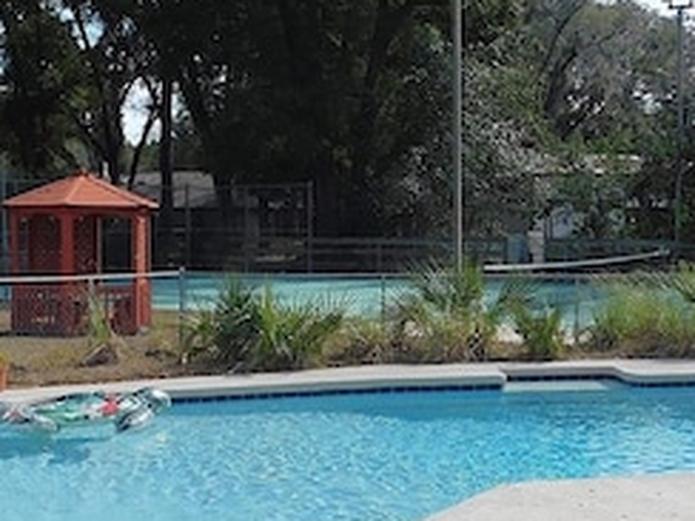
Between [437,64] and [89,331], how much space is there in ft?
58.5

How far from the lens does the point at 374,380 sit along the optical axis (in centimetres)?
1277

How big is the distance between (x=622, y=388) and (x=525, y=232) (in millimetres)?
17783

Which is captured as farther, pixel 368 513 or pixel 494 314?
pixel 494 314

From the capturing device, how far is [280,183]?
3015cm

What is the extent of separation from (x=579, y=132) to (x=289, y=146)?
18.4 metres

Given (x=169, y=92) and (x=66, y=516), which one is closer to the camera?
(x=66, y=516)

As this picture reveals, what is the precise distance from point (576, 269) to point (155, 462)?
12.8 m

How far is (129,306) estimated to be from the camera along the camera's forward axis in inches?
655

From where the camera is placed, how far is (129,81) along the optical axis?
3988 centimetres

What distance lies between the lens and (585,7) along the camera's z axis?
4516 centimetres

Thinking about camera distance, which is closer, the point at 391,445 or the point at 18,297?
the point at 391,445

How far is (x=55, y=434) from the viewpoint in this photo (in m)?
10.8

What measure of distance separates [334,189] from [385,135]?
2.07 m

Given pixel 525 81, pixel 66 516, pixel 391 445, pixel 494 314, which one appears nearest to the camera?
pixel 66 516

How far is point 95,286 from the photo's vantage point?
15913 millimetres

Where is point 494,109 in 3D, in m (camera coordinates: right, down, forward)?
(4.08, -4.23, 30.42)

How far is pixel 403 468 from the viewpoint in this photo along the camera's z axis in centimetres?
997

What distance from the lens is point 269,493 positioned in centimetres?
900

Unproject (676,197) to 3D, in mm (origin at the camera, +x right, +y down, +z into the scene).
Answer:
(8614, -1650, 28684)

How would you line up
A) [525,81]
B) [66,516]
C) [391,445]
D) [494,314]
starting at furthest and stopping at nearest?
[525,81] → [494,314] → [391,445] → [66,516]

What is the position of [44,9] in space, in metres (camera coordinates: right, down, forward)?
(-10.38, -8.56, 36.65)

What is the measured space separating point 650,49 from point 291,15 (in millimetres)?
22994
